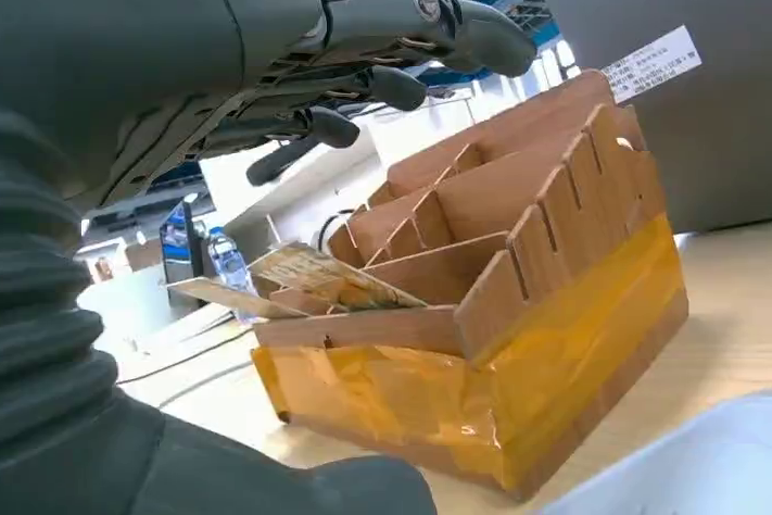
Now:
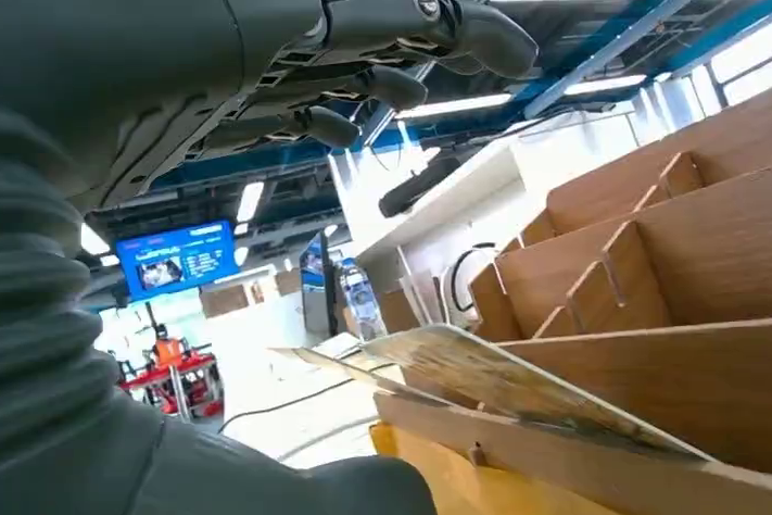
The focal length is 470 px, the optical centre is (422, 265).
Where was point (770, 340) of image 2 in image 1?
[466, 251]
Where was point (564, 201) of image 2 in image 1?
[398, 175]
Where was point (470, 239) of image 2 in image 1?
[336, 206]
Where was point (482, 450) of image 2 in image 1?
[329, 339]
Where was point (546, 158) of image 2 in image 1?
[398, 135]
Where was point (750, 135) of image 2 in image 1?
[506, 135]
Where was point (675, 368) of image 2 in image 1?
[433, 274]
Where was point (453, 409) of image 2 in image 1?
[311, 318]
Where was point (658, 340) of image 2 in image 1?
[423, 258]
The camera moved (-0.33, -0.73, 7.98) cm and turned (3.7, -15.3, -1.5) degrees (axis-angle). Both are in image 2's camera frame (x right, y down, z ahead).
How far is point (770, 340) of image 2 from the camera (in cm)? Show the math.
Same point in image 1: (466, 251)
Lens distortion: small
With the camera's turn undone = (466, 251) rotated by (-3.7, 15.3, 1.5) degrees = (599, 285)
Parallax in x = 599 - 770 = -171 px
Pixels from centre = 599 - 422 = 177 px
Depth = (focal length · move right - pixels from centre · move ahead) / parallax = (470 · (-0.33) - 177 · 7.98) / (-171) = (-155.1 - 1412.46) / (-171) = -1567.56 / (-171) = 9.2 cm
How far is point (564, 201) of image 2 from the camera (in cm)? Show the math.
Same point in image 1: (398, 175)
Lens distortion: small
With the camera's turn undone = (398, 175) rotated by (-3.7, 15.3, 1.5) degrees = (527, 206)
Parallax in x = 527 - 564 = -37 px
Pixels from centre = 527 - 422 = 105 px
Depth = (focal length · move right - pixels from centre · move ahead) / parallax = (470 · (-0.33) - 105 · 7.98) / (-37) = (-155.1 - 837.9) / (-37) = -993 / (-37) = 26.8 cm
